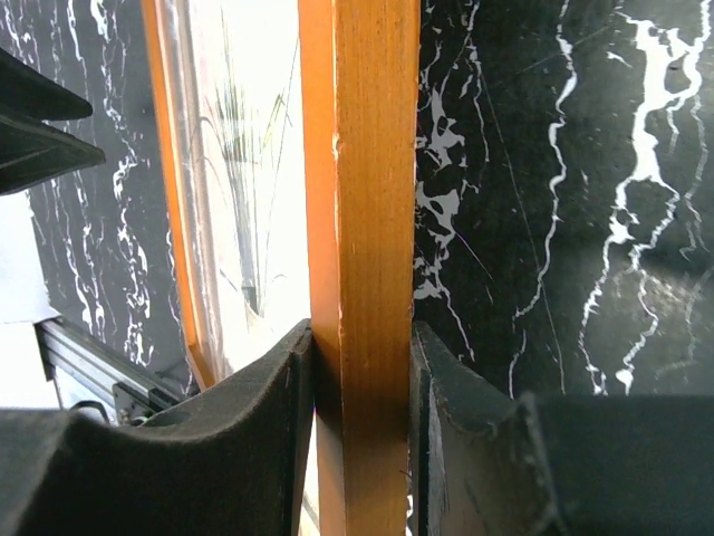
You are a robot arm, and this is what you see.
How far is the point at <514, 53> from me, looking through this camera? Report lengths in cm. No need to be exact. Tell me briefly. 22 cm.
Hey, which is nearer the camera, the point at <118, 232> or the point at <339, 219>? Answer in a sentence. Pretty sure it's the point at <339, 219>.
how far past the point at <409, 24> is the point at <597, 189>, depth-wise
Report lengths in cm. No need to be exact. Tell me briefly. Estimated 11 cm.
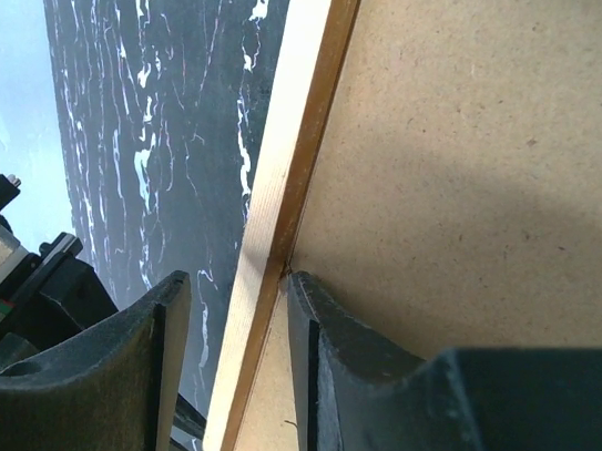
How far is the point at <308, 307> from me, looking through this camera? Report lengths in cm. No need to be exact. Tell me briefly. 11 cm.
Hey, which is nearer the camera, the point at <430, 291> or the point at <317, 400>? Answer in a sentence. Pretty sure it's the point at <317, 400>.
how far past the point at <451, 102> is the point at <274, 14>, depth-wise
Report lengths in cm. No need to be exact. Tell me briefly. Estimated 5 cm.
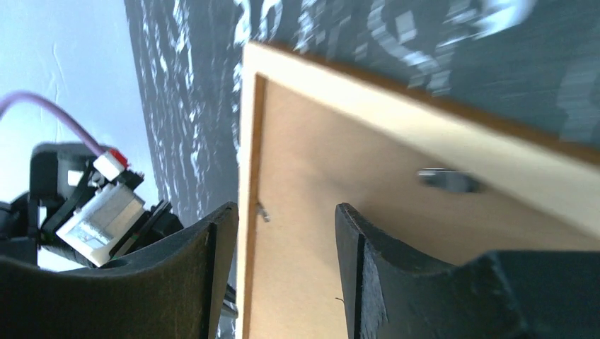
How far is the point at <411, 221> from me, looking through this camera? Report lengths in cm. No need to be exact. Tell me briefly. 14 cm.
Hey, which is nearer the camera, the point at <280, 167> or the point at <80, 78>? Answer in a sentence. Pretty sure it's the point at <280, 167>.
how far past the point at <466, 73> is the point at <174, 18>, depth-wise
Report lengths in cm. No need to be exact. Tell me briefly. Estimated 22 cm.
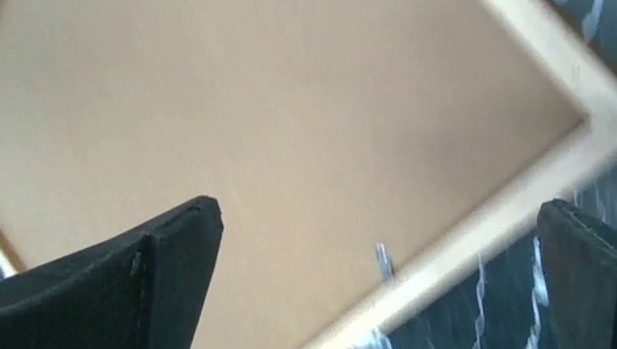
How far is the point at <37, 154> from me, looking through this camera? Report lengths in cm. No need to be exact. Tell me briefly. 45 cm.
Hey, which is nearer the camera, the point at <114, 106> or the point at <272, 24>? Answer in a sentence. Pretty sure it's the point at <272, 24>.
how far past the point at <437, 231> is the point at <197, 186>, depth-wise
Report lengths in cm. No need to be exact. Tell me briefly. Estimated 8 cm.
